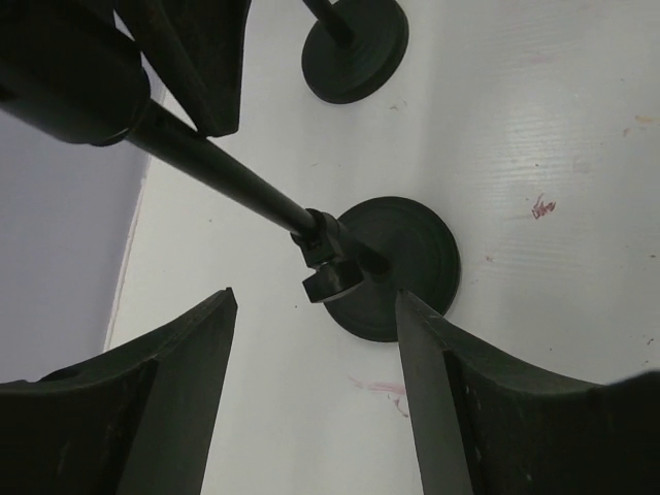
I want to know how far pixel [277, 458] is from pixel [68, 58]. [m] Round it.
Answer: 0.36 metres
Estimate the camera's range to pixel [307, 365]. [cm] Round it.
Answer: 35 centimetres
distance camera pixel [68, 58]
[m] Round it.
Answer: 0.07 metres
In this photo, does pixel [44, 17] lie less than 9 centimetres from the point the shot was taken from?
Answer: Yes
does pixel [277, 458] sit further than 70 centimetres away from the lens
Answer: No
